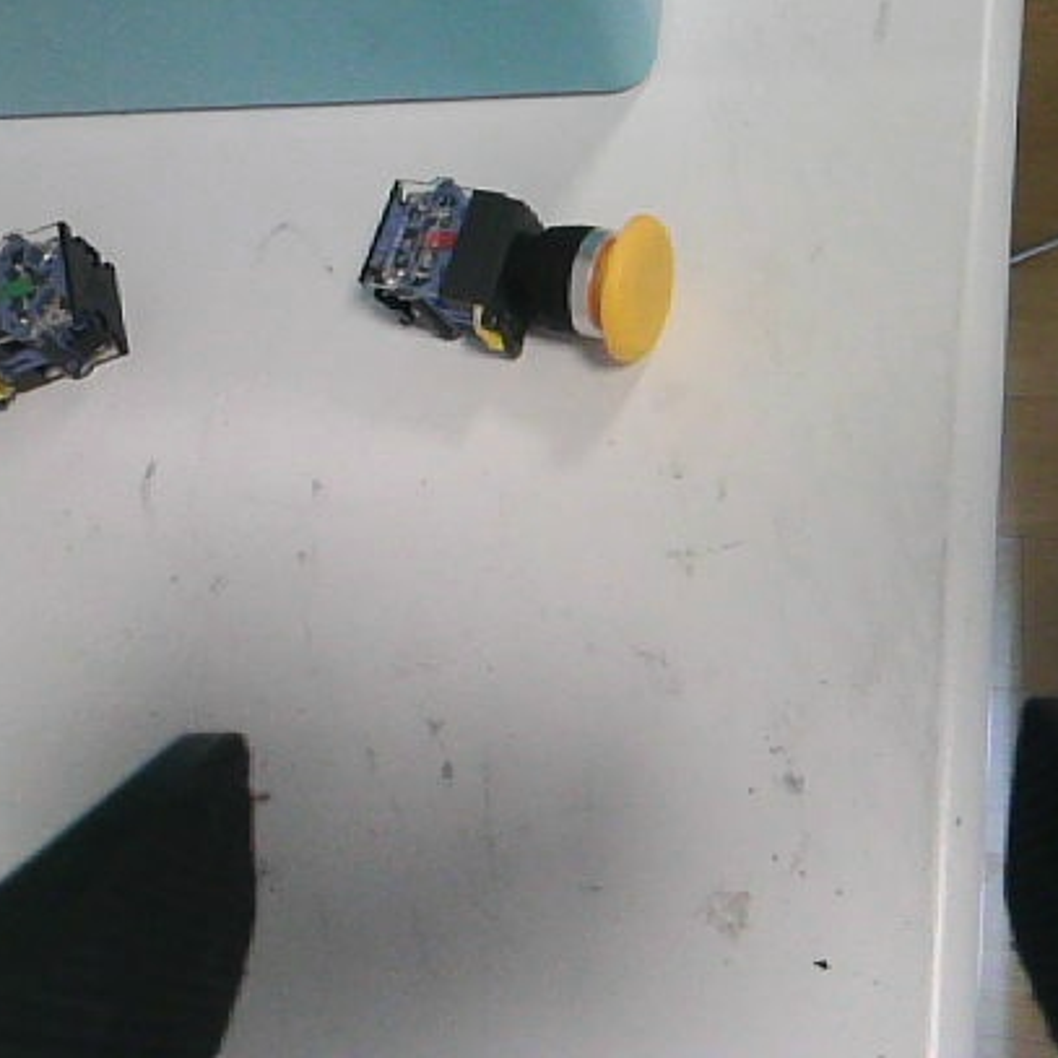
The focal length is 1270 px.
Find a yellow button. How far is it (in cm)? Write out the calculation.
Position in the image: (640, 263)
Opposite edges: (634, 219), (634, 360)
Size in the image = 360 − 219 = 141 px
Real size ≈ 3.7 cm
Depth = focal length × real size ÷ size in the image = 1270 × 3.7 ÷ 141 = 33.3 cm
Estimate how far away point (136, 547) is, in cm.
36.1
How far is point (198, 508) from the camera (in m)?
0.362
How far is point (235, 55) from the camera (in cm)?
37.0
